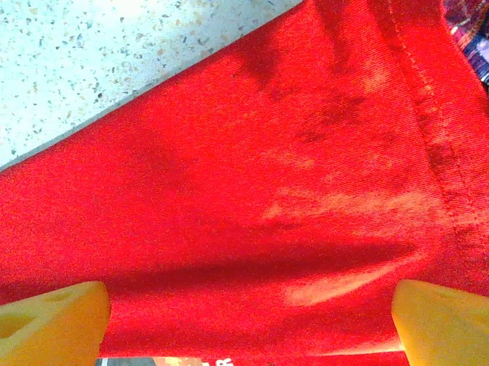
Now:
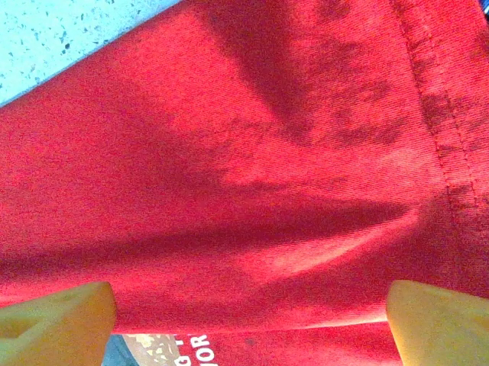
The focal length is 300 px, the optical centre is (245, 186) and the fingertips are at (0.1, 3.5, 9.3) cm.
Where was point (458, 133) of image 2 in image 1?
[463, 181]
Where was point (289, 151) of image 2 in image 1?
[305, 193]
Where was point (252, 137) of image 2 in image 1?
[271, 180]
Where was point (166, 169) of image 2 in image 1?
[190, 208]
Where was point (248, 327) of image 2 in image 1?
[269, 352]
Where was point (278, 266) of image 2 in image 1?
[296, 298]
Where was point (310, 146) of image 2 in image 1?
[324, 189]
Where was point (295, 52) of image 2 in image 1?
[308, 105]
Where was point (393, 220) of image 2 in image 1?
[403, 257]
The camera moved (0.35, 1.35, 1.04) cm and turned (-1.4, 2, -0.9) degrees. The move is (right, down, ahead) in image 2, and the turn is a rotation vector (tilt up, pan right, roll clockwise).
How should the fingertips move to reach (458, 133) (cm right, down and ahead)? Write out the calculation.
In image 1: (463, 181)
Lens distortion: small
With the camera's turn undone = (463, 181) rotated by (1.4, -2, 0.9) degrees = (448, 177)
Parallax in y = 177 - 133 = 44 px
Pixels from centre = 177 - 186 = -9 px
Depth = (focal length * move down - pixels from centre * move ahead) / parallax = (300 * 1.35 - (-9) * 1.04) / 44 = (405 - (-9.36)) / 44 = 414.36 / 44 = 9.4 cm
Right of the camera = (x - centre x) * depth / focal length = (458 - 245) * 9.4 / 300 = 6.7 cm
Down from the camera = (y - centre y) * depth / focal length = (133 - 186) * 9.4 / 300 = -1.7 cm
From the fingertips = (right, down, depth) - fingertips = (6.7, -1.7, 9.4) - (0.1, 3.5, 9.3) = (6.6, -5.2, 0.1) cm
Between the fingers? no
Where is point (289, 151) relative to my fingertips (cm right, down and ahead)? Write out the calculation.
In image 1: (305, 193)
Lens distortion: small
With the camera's turn undone = (305, 193) rotated by (1.4, -2, 0.9) degrees = (294, 187)
Parallax in y = 187 - 151 = 36 px
Pixels from centre = 187 - 186 = 1 px
Depth = (focal length * move down - pixels from centre * move ahead) / parallax = (300 * 1.35 - 1 * 1.04) / 36 = (405 - 1.04) / 36 = 403.96 / 36 = 11.2 cm
Right of the camera = (x - centre x) * depth / focal length = (289 - 245) * 11.2 / 300 = 1.6 cm
Down from the camera = (y - centre y) * depth / focal length = (151 - 186) * 11.2 / 300 = -1.3 cm
From the fingertips = (right, down, depth) - fingertips = (1.6, -1.3, 11.2) - (0.1, 3.5, 9.3) = (1.5, -4.8, 1.9) cm
Between the fingers? no
